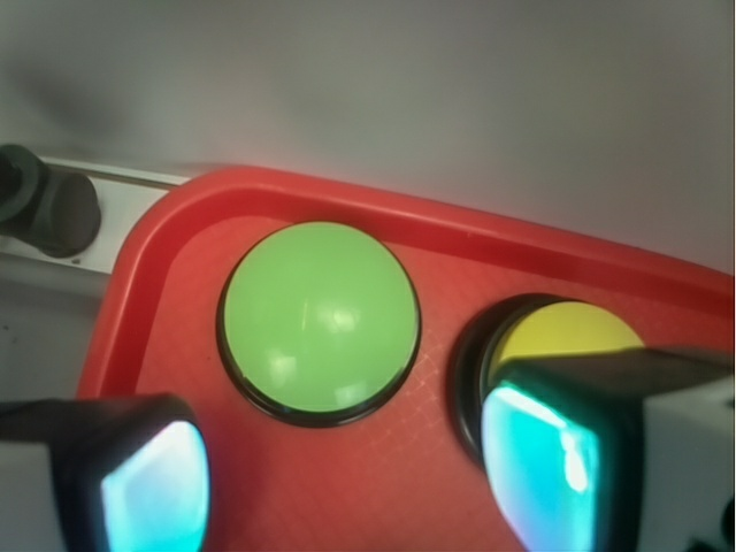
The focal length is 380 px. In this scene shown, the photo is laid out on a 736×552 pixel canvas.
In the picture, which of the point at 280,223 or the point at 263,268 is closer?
the point at 263,268

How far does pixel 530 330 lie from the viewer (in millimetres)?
143

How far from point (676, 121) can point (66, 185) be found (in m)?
0.22

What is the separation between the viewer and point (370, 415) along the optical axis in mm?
162

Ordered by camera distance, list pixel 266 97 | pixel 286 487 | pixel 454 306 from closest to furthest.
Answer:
pixel 266 97 → pixel 286 487 → pixel 454 306

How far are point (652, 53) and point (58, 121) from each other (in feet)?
0.71

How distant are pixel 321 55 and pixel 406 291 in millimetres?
83

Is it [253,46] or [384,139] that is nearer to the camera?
[253,46]

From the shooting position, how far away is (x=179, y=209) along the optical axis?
16.0 centimetres

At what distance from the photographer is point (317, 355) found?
0.436 ft

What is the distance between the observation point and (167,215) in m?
0.16

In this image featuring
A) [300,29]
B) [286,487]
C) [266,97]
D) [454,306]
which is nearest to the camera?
[300,29]

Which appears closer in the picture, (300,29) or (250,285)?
(300,29)

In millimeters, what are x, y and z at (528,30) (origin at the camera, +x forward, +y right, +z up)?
(91, 46, 64)

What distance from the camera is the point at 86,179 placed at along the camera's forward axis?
0.521 ft

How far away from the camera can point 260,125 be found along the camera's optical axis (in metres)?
0.14

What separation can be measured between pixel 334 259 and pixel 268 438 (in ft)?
0.26

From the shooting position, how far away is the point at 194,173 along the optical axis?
0.18 meters

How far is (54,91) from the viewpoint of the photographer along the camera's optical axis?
0.449 ft

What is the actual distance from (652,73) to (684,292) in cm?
13.7

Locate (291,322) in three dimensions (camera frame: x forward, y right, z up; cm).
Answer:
(13.4, -2.0, -1.4)

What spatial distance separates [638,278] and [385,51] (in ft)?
0.53

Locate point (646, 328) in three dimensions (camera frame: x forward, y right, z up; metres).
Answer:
(0.182, 0.150, -0.024)
